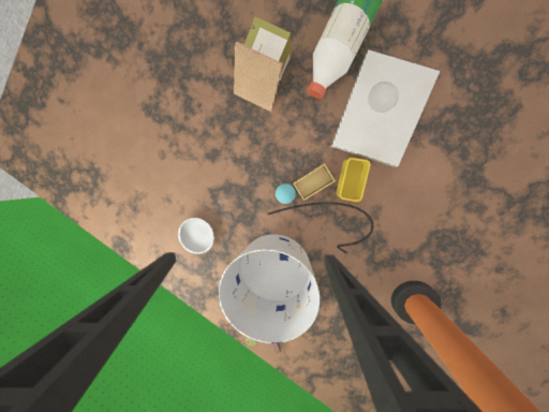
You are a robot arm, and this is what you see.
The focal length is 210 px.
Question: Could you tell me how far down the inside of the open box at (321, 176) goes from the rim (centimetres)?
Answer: 2.8 cm

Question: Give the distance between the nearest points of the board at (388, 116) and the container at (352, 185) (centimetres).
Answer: 0.9 cm

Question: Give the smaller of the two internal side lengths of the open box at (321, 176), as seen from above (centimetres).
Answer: 3.5 cm

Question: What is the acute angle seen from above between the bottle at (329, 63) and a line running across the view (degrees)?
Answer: 64°

